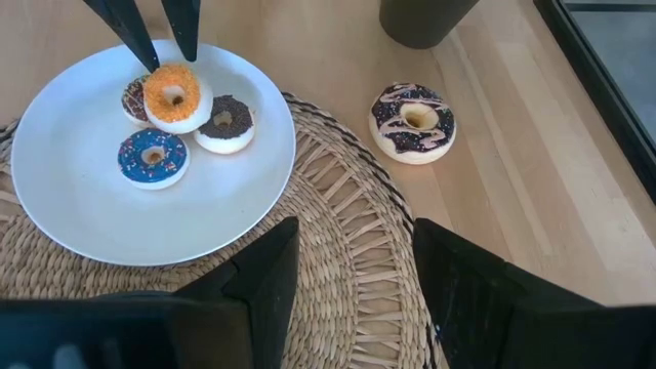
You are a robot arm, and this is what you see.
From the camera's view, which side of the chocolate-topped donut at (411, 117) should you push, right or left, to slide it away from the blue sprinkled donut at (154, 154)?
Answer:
left
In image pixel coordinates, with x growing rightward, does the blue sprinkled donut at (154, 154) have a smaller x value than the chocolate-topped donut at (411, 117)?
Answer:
yes
